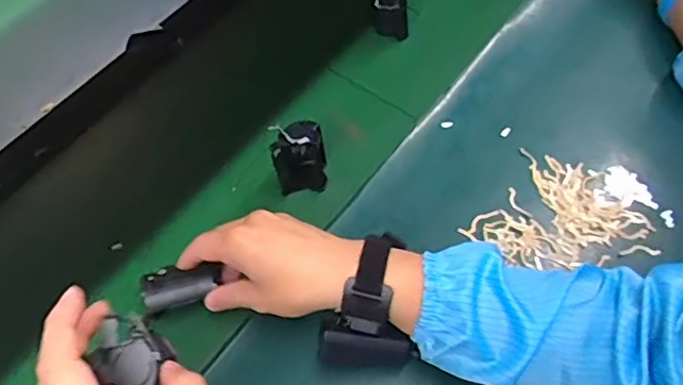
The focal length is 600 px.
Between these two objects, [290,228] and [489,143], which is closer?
[290,228]

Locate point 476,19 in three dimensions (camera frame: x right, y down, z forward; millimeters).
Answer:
(287, -368, 1282)

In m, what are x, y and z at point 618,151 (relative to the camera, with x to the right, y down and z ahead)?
(0.277, -0.041, 0.601)

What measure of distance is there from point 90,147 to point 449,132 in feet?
1.407

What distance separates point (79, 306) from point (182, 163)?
46.6cm

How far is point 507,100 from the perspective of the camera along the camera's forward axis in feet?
2.058

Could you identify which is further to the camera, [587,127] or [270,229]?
[587,127]

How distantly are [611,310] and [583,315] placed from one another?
0.019 m

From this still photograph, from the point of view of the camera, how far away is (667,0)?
0.642 m

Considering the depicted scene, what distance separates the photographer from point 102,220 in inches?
29.61

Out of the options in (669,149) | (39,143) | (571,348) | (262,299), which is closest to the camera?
(571,348)

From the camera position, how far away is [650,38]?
2.180 ft

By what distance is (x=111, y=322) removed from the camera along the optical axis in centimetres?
34.4

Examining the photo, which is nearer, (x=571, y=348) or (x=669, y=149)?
(x=571, y=348)

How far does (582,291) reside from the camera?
1.417 ft

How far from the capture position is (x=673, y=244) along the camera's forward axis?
0.540 meters

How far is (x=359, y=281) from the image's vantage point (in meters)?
0.435

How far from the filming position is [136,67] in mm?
717

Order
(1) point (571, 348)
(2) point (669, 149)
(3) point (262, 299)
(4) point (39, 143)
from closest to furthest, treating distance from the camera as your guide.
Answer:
(1) point (571, 348), (3) point (262, 299), (2) point (669, 149), (4) point (39, 143)

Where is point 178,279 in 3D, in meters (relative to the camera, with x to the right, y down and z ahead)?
(-0.139, 0.074, 0.514)

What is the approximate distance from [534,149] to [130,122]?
18.64 inches

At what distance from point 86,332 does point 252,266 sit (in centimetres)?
13.9

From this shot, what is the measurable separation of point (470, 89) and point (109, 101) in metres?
0.422
